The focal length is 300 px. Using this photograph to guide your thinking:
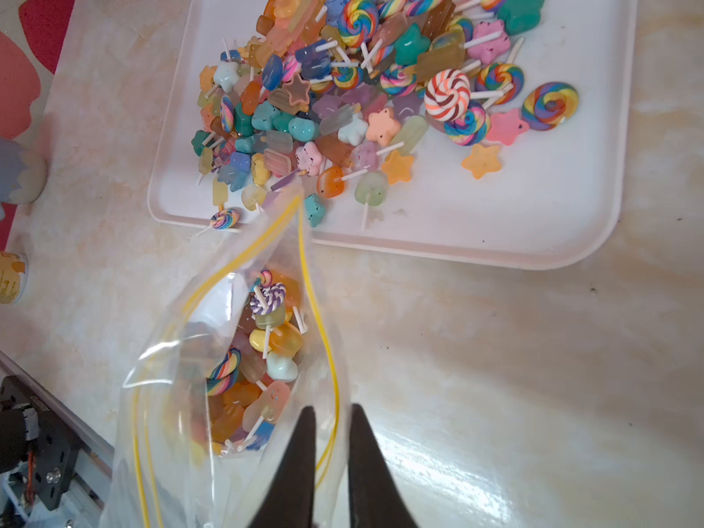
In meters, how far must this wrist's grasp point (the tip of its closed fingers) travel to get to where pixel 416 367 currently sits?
0.11

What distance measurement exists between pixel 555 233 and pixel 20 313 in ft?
2.13

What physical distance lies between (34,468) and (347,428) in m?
0.45

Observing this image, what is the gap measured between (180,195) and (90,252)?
6.78 inches

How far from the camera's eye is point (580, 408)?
160 mm

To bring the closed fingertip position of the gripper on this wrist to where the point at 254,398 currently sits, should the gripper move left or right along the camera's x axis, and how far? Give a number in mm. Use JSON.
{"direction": "left", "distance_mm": 56}

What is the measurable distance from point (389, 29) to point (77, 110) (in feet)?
1.68

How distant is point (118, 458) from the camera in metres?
0.26

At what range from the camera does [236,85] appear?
9.37 inches

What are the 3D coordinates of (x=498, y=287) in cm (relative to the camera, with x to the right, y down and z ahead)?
(8.4, 1.3, 18.0)

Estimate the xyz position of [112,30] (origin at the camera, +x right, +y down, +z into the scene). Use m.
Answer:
(-0.363, -0.329, 0.408)

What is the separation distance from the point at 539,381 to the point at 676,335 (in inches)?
2.37

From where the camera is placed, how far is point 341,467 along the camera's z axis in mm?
178

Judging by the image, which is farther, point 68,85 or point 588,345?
point 68,85

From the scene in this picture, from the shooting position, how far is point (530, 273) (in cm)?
17.5

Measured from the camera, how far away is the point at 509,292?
0.18 m

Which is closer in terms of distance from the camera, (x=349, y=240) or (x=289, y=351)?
(x=289, y=351)

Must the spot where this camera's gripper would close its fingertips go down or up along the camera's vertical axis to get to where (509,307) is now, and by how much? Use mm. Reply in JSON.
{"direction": "up", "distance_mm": 25}

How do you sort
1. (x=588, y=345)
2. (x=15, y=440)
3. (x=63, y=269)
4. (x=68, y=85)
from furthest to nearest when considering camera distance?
1. (x=68, y=85)
2. (x=63, y=269)
3. (x=15, y=440)
4. (x=588, y=345)

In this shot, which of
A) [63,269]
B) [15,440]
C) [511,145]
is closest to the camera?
[511,145]

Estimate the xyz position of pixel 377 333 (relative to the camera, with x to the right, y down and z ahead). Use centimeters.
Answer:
(1.6, 4.3, 20.1)

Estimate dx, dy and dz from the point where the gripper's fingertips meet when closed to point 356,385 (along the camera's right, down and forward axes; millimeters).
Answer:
(10, 28, 106)

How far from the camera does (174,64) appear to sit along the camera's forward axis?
0.34 meters

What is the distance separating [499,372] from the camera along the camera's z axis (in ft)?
0.57

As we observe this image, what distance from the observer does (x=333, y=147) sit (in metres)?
0.21

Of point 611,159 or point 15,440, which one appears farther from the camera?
point 15,440

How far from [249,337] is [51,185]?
1.615 feet
